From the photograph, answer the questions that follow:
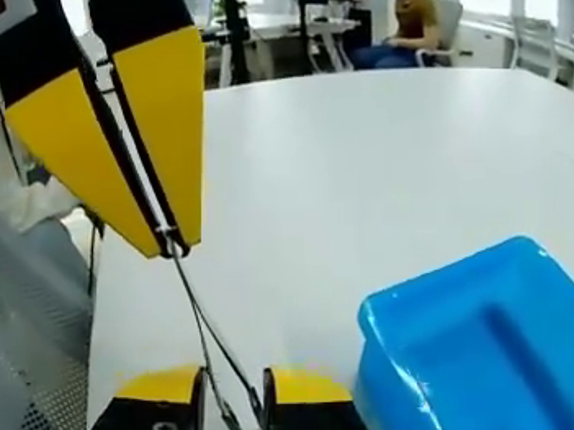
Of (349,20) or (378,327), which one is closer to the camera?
(378,327)

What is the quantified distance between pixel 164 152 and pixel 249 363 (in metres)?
0.14

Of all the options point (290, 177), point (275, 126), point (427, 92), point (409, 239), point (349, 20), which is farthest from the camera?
point (349, 20)

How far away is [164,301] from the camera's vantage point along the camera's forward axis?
213 millimetres

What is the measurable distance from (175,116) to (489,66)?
326.3 centimetres

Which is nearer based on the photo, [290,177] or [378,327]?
[378,327]

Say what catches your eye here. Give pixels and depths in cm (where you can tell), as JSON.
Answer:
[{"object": "person", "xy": [416, 10], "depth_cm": 176.2}, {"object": "blue rectangular container", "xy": [507, 403]}]

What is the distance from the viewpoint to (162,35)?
0.210 ft

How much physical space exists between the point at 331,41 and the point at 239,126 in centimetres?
184.0

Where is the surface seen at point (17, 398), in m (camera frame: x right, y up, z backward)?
(-0.153, -0.114, -0.137)

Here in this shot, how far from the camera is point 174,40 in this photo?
65mm

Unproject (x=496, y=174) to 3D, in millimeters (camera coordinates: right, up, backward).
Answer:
(234, 41, -331)

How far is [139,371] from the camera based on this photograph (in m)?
0.17

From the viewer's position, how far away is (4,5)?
5.3 cm

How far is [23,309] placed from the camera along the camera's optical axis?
0.16 metres

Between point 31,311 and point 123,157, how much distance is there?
0.567 ft

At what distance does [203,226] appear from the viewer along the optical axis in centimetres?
27.9

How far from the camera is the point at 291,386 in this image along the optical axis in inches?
3.60
